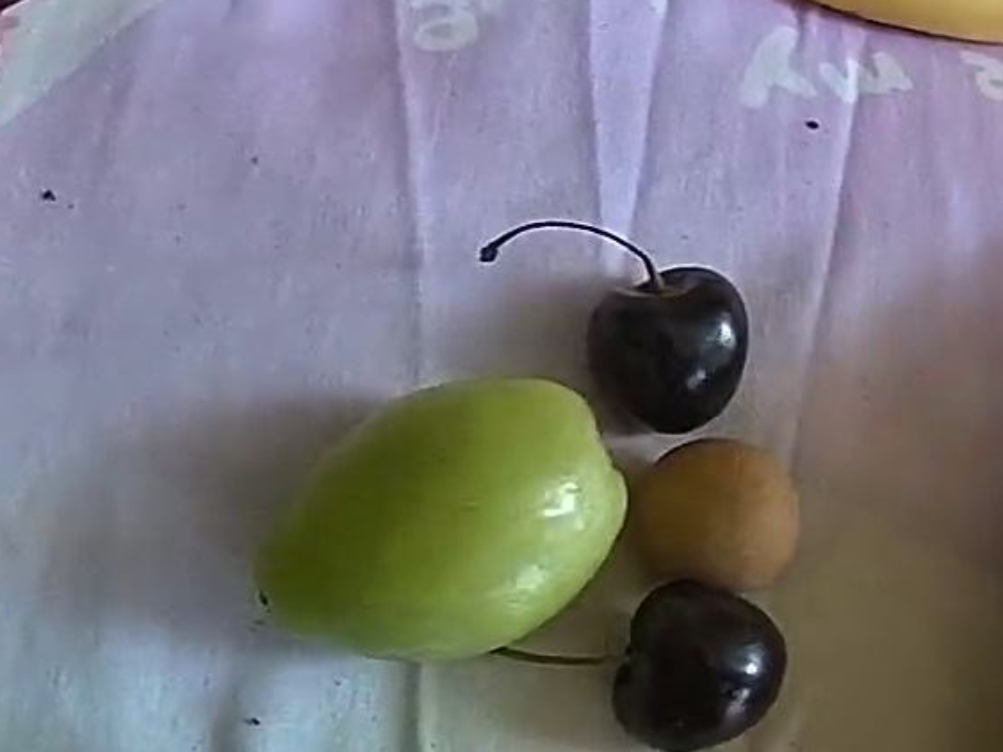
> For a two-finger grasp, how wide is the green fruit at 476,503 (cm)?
Approximately 3.8 cm.
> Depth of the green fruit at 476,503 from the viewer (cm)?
Approximately 15.1 cm.
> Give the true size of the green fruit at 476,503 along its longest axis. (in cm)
Approximately 5.4 cm.
